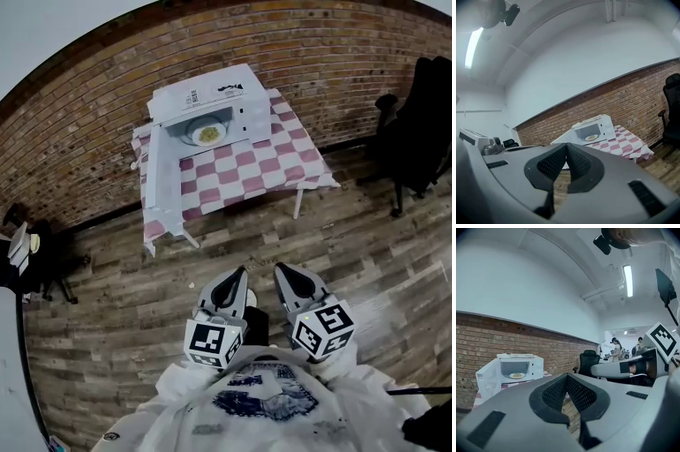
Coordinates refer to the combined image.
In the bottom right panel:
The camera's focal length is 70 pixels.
Could you estimate how far the spot at (562, 332) is from the camera?
A. 570 centimetres
B. 129 centimetres
C. 271 centimetres
D. 61 centimetres
-> B
How far off is the spot at (574, 290) from whoever took this picture?
A. 168 centimetres
B. 90 centimetres
-> A
What's the range from the camera to the plate at (516, 376)?
A. 51 centimetres
B. 21 centimetres
C. 33 centimetres
D. 79 centimetres
-> A
Depth of the spot at (607, 334) from the viewer?
A. 97 centimetres
B. 181 centimetres
C. 339 centimetres
D. 51 centimetres
-> C
Need to know how much deeper the spot at (567, 322) is than the spot at (545, 368).
A. 46 centimetres
B. 30 centimetres
-> B
